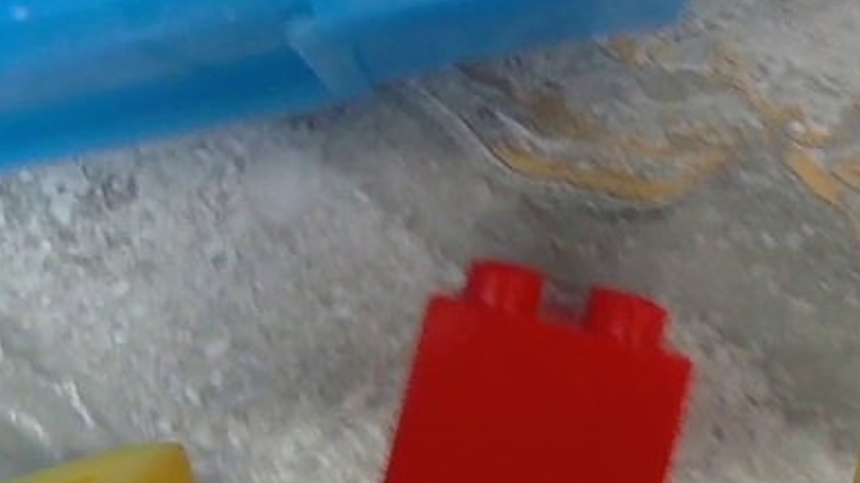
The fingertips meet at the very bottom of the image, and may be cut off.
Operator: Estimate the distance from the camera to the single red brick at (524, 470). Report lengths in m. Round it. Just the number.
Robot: 0.10
